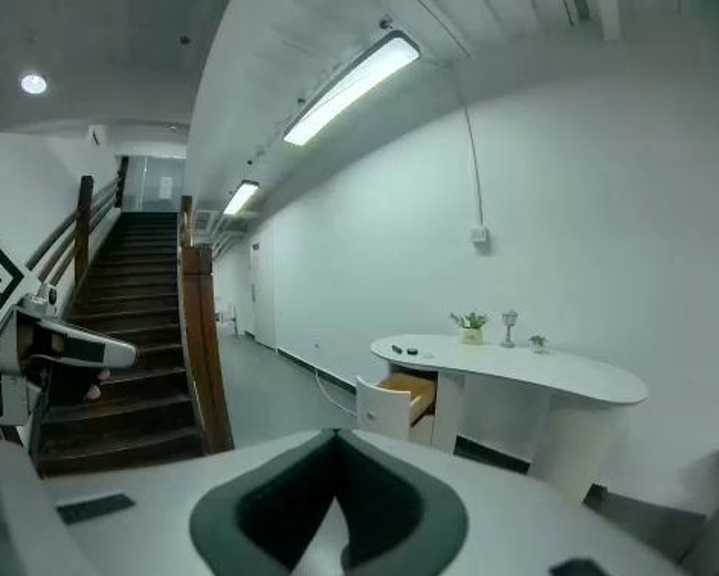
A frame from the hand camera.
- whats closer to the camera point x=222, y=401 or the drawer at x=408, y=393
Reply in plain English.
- The drawer at x=408, y=393, by the look of it.
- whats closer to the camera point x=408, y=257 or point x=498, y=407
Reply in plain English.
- Point x=498, y=407, by the look of it.
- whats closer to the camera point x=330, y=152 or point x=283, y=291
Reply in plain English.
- Point x=330, y=152, by the look of it.
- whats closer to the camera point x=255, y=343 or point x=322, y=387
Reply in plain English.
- Point x=322, y=387, by the look of it.
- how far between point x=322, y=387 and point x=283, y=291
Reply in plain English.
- 5.2 feet or so.
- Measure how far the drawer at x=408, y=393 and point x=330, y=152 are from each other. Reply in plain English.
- They're about 8.2 feet apart.
